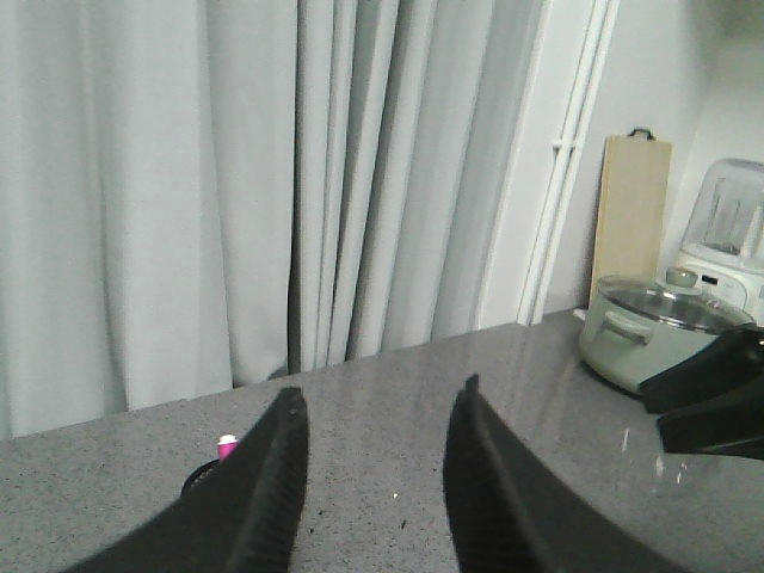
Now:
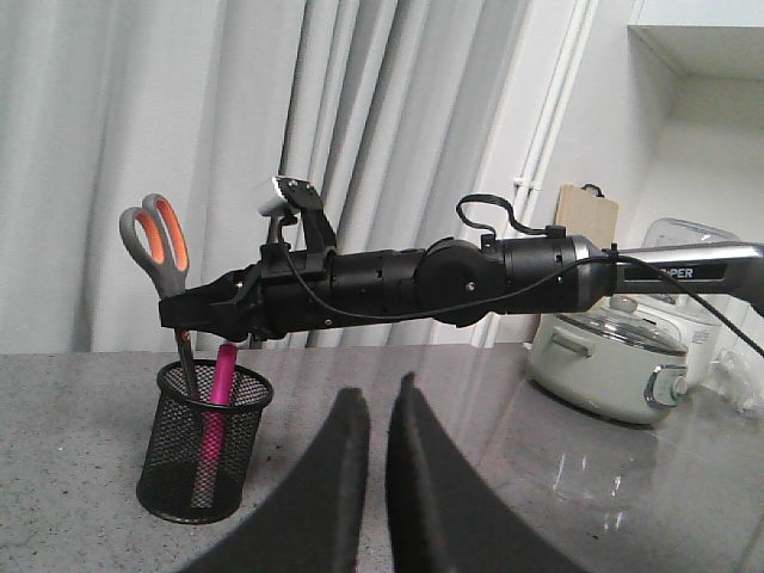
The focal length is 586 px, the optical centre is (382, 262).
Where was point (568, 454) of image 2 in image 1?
[628, 463]
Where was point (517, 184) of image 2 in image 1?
[557, 147]
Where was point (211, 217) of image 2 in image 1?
[230, 251]
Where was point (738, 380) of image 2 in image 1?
out of view
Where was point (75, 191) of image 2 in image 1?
[82, 263]
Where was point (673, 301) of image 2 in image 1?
[737, 251]
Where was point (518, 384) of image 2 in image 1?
[570, 368]
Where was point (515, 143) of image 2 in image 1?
[551, 105]
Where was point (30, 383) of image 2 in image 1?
[68, 469]
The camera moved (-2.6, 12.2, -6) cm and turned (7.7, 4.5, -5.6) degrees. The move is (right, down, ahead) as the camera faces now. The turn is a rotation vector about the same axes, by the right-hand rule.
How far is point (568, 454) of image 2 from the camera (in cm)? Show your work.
Same point in image 1: (628, 463)
Lens distortion: small
With the camera's turn undone = (628, 463) rotated by (-7.7, -4.5, 5.6) degrees = (563, 571)
Parallax in y = 571 - 454 = 117 px
Pixels from centre = 571 - 262 = 309 px
Depth = (focal length * move down - pixels from centre * move ahead) / parallax = (586 * 12.2 - 309 * (-6)) / 117 = (7149.2 - (-1854)) / 117 = 9003.2 / 117 = 77.0 cm
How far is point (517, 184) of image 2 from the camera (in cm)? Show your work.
Same point in image 1: (557, 147)
Lens distortion: small
With the camera's turn undone = (557, 147) rotated by (-7.7, -4.5, 5.6) degrees = (512, 243)
Parallax in y = 243 - 184 = 59 px
Pixels from centre = 243 - 262 = -19 px
Depth = (focal length * move down - pixels from centre * move ahead) / parallax = (586 * 12.2 - (-19) * (-6)) / 59 = (7149.2 - 114) / 59 = 7035.2 / 59 = 119.2 cm
